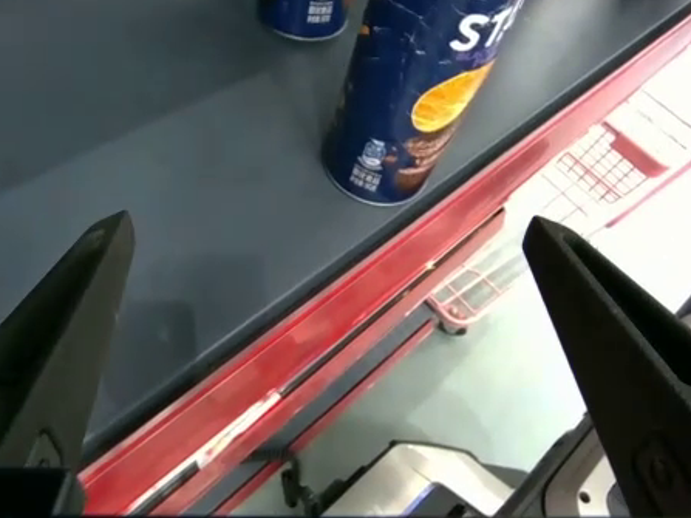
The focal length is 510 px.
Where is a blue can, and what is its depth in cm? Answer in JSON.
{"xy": [441, 11], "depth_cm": 19.7}
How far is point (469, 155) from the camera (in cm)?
32.8
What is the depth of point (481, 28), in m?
0.20
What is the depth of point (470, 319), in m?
1.35
